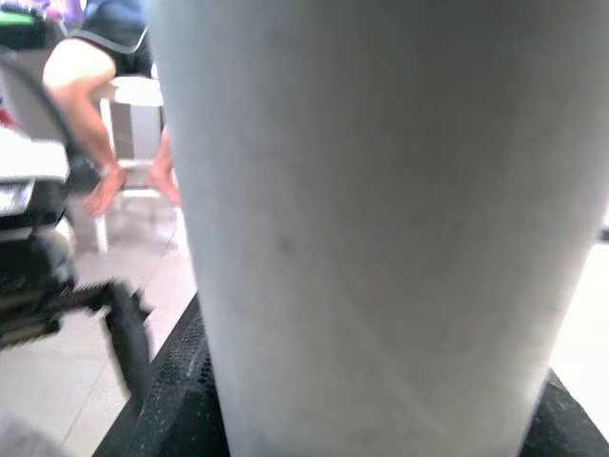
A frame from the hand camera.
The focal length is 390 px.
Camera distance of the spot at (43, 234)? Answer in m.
0.153 meters.

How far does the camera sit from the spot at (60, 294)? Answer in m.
0.175 meters.

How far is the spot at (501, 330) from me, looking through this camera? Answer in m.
0.054 meters.

